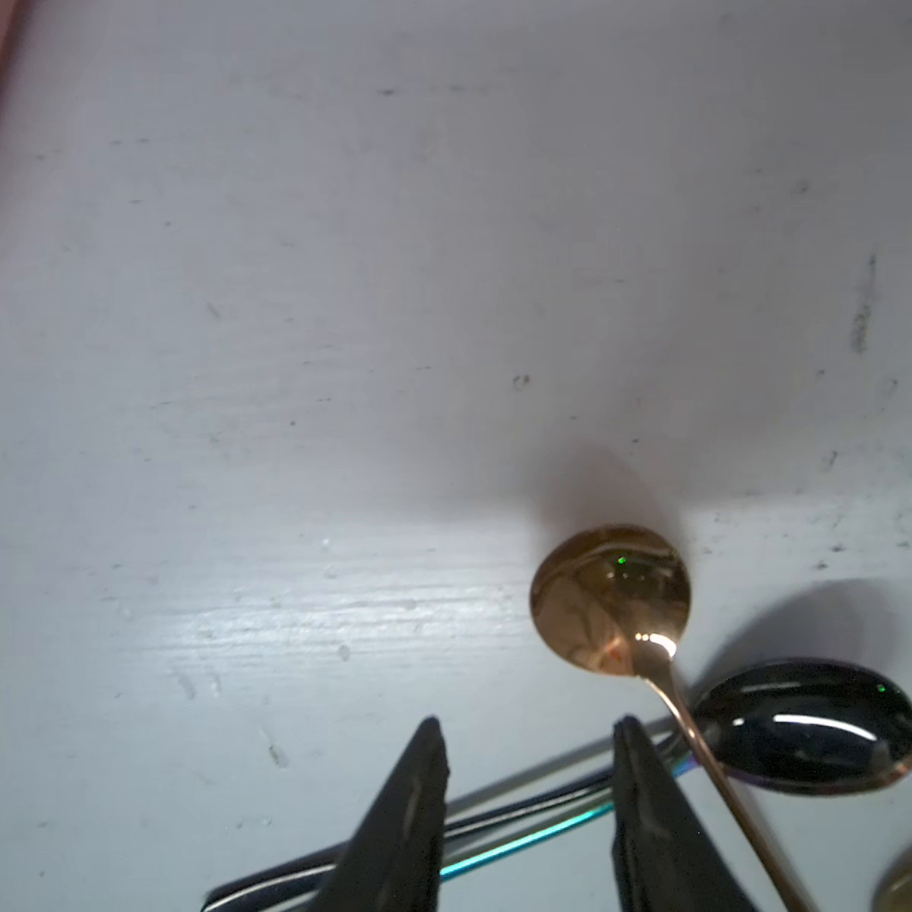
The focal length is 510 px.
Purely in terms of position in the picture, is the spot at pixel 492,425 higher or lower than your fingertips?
higher
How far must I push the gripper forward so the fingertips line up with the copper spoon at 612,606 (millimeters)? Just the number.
33
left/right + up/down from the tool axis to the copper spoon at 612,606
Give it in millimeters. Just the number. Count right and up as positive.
+22, +1
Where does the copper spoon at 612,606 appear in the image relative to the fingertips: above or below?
above
